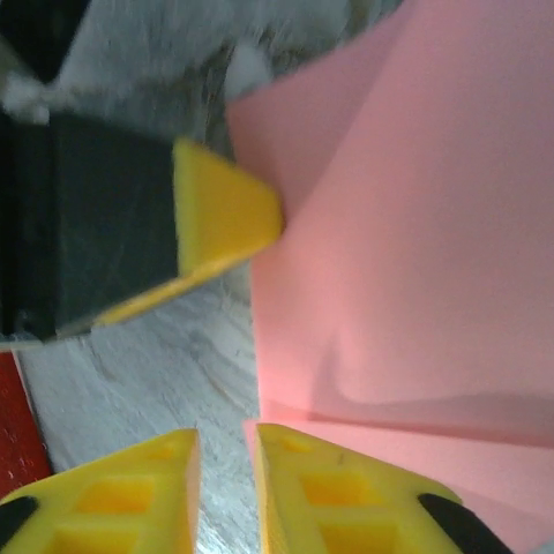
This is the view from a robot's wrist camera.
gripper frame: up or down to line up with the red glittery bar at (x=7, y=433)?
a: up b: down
b
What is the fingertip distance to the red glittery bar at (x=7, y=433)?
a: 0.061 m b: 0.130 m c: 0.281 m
c
